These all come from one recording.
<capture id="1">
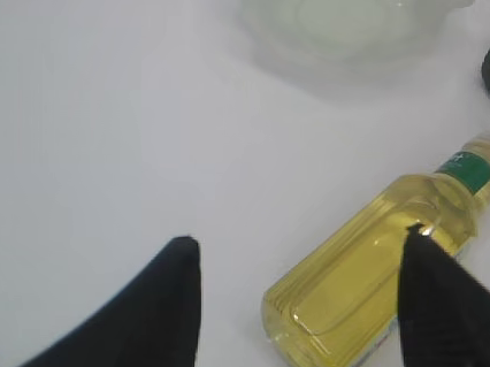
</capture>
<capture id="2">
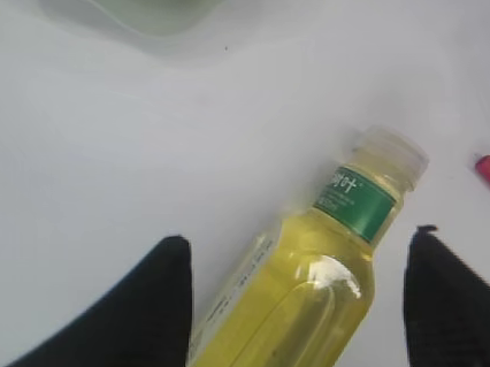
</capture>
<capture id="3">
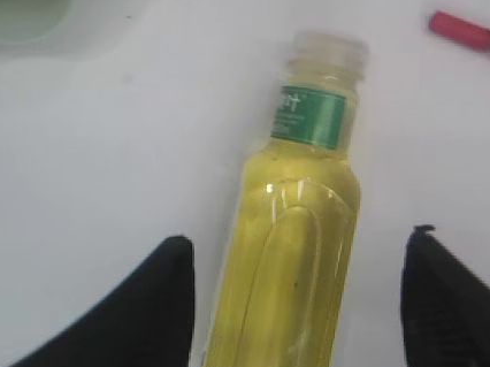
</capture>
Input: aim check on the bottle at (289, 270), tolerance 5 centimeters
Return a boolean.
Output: false
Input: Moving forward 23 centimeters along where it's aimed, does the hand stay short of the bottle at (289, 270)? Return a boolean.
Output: false
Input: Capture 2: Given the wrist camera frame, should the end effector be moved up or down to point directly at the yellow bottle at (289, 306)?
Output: Down from the camera's view.
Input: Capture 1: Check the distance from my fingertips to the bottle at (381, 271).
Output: Around 21.9 centimeters to the bottle at (381, 271).
